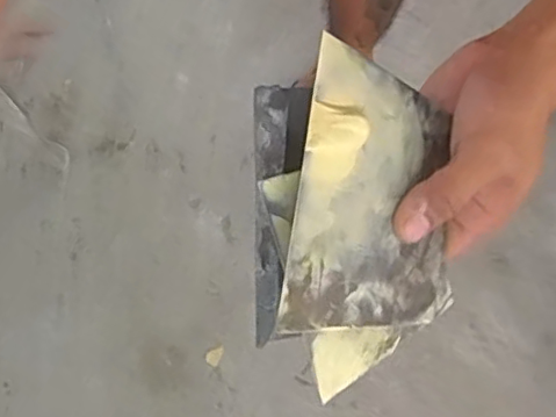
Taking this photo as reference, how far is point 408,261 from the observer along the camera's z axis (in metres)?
0.36

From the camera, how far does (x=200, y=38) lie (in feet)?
3.76

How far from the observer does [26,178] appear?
1.03m

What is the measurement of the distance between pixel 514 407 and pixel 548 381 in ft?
0.21

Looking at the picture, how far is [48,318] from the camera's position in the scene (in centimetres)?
96.8

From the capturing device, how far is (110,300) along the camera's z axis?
3.251 ft

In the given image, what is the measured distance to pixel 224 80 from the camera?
112.7 cm

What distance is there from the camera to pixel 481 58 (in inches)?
14.57

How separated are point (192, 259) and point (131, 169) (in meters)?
0.18

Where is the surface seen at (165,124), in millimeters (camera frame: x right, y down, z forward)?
(-192, -141, 1086)

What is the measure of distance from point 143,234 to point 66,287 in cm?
14.3

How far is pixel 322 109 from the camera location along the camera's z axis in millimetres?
323

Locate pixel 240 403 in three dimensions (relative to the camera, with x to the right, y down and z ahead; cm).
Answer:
(-6.0, 27.9, 98.5)

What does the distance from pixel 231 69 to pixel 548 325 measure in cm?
65.7

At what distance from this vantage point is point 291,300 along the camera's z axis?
314 mm

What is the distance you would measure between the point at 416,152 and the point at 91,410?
2.415 feet

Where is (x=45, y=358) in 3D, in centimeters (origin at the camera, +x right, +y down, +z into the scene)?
(-34.4, 21.9, 95.2)
